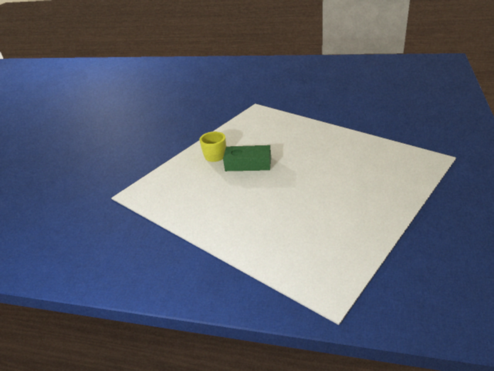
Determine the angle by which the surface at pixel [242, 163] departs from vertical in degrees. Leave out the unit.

0

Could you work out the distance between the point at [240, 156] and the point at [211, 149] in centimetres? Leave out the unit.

6.3

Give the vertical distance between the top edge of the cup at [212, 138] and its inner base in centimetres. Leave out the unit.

3.3

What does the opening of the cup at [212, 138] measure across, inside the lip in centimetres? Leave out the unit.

4.3

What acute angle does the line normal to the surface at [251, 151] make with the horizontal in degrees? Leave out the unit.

90

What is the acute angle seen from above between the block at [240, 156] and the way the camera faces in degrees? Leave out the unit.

80

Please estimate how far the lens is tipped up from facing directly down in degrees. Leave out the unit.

53

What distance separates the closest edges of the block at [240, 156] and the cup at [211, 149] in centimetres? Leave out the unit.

0.5

